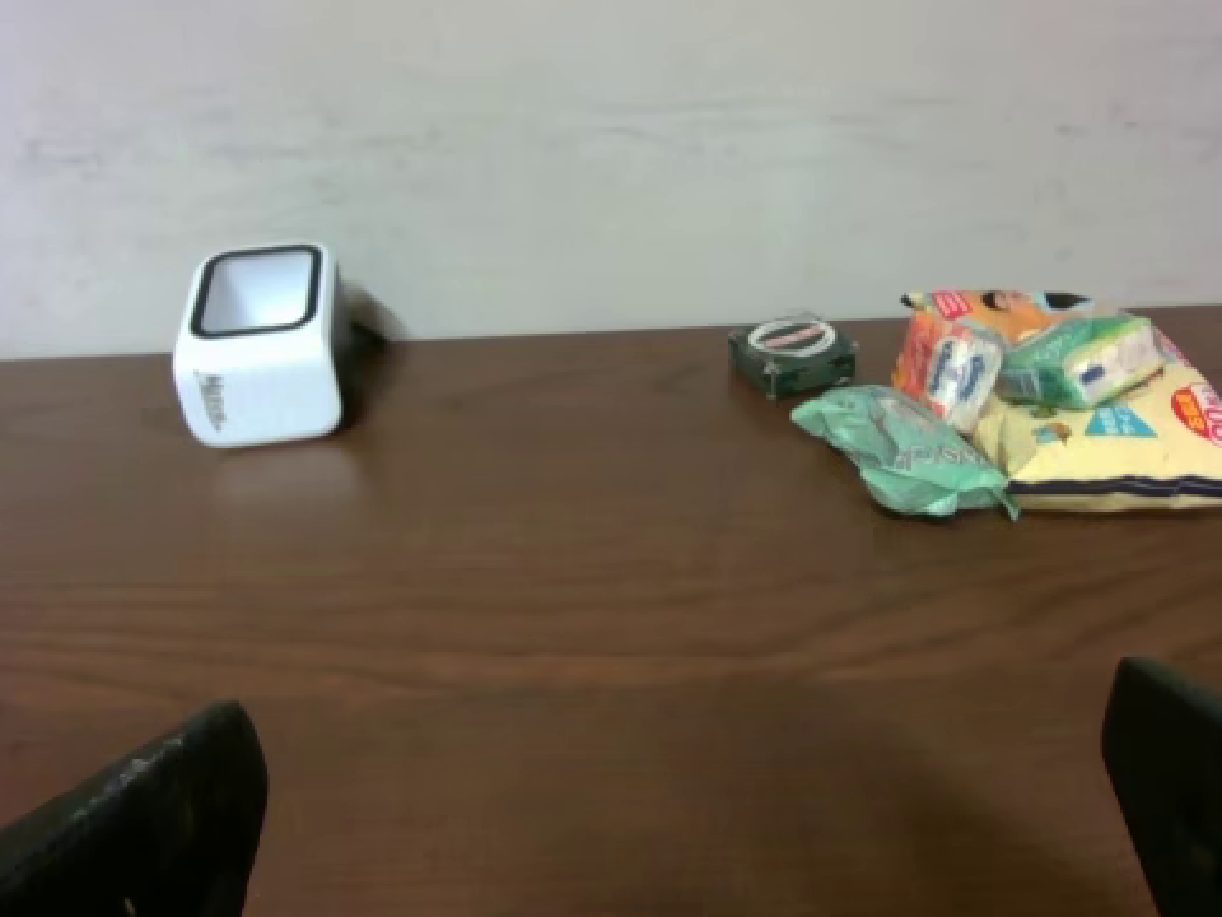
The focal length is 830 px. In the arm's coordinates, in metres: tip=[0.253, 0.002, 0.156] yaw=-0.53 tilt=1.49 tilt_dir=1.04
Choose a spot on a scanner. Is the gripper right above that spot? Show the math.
Scanner: pixel (260, 345)
Where the gripper would land: below the image
Error right in the image ≈ -0.224 m
Error up in the image ≈ 0.361 m
Image right, in the arm's axes = (cos(yaw), sin(yaw)) = (cos(-0.53), sin(-0.53)) = (0.863, -0.506)
Image up, in the arm's axes = (-sin(yaw), cos(yaw)) = (0.506, 0.863)
Move = error right × image right + error up × image up = -0.224 × (0.863, -0.506) + 0.361 × (0.506, 0.863) = (-0.011, 0.425) m
Target = tip + move = (0.253, 0.002) + (-0.011, 0.425) = (0.242, 0.427) m
Length of the move = √((-0.011)² + 0.425²) = 0.425 m
Lined up (within 0.02 m)? 0.425 ≥ 0.02, so no
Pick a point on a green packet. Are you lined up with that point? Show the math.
Green packet: pixel (902, 449)
Where the gripper would land: below the image
Error right in the image ≈ 0.113 m
Error up in the image ≈ 0.286 m
Image right, in the arm's axes = (cos(yaw), sin(yaw)) = (cos(-0.53), sin(-0.53)) = (0.863, -0.506)
Image up, in the arm's axes = (-sin(yaw), cos(yaw)) = (0.506, 0.863)
Move = error right × image right + error up × image up = 0.113 × (0.863, -0.506) + 0.286 × (0.506, 0.863) = (0.242, 0.190) m
Target = tip + move = (0.253, 0.002) + (0.242, 0.190) = (0.495, 0.192) m
Length of the move = √(0.242² + 0.190²) = 0.308 m
Lined up (within 0.02 m)? 0.308 ≥ 0.02, so no
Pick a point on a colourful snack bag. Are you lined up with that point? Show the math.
Colourful snack bag: pixel (1101, 421)
Where the gripper would land: below the image
Error right in the image ≈ 0.201 m
Error up in the image ≈ 0.276 m
Image right, in the arm's axes = (cos(yaw), sin(yaw)) = (cos(-0.53), sin(-0.53)) = (0.863, -0.506)
Image up, in the arm's axes = (-sin(yaw), cos(yaw)) = (0.506, 0.863)
Move = error right × image right + error up × image up = 0.201 × (0.863, -0.506) + 0.276 × (0.506, 0.863) = (0.313, 0.136) m
Target = tip + move = (0.253, 0.002) + (0.313, 0.136) = (0.566, 0.138) m
Length of the move = √(0.313² + 0.136²) = 0.341 m
Lined up (within 0.02 m)? 0.341 ≥ 0.02, so no
